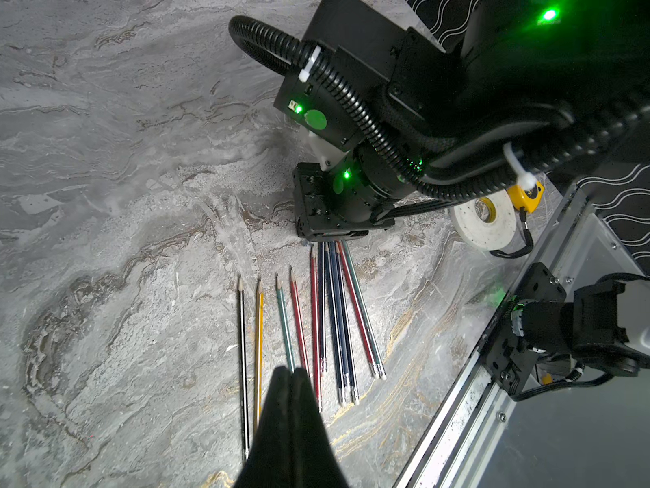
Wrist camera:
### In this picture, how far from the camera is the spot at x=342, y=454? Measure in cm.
32.6

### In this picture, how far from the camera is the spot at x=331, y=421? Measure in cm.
32.7

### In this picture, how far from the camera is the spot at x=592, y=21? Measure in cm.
11.9

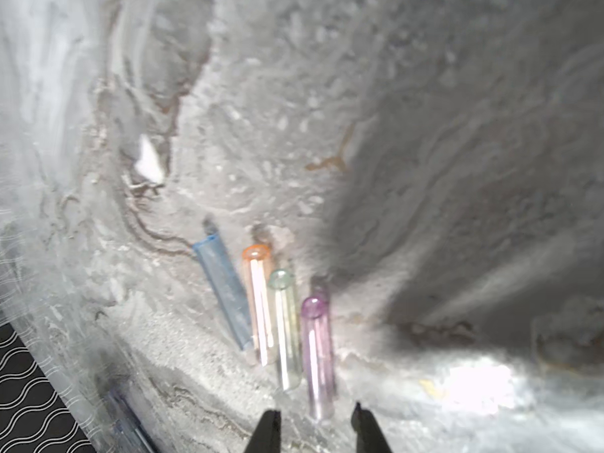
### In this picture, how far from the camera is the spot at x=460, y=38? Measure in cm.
6.3

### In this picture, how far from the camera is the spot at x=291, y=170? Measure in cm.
10.2

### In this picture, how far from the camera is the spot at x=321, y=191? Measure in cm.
9.7

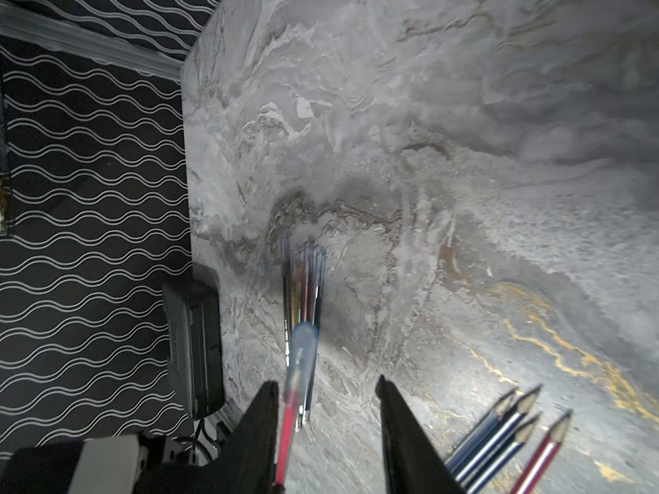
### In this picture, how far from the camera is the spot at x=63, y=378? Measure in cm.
57.1

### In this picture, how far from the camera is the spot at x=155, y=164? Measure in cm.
66.7

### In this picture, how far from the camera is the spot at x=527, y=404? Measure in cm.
16.6

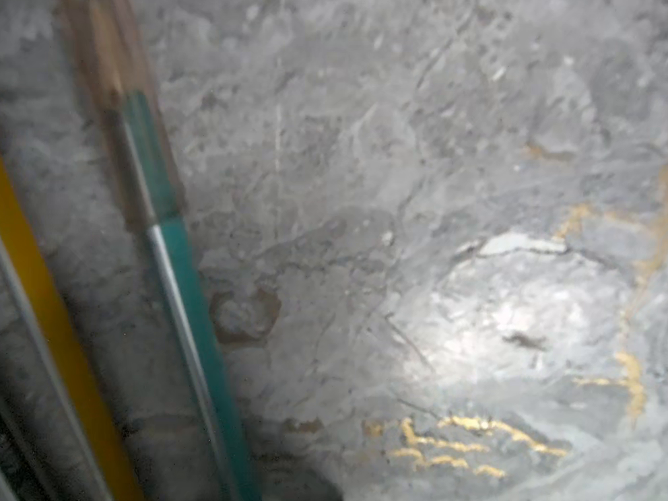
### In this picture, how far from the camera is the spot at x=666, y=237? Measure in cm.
8.9

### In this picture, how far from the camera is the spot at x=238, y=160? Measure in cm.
7.7

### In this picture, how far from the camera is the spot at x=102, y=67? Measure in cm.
7.1

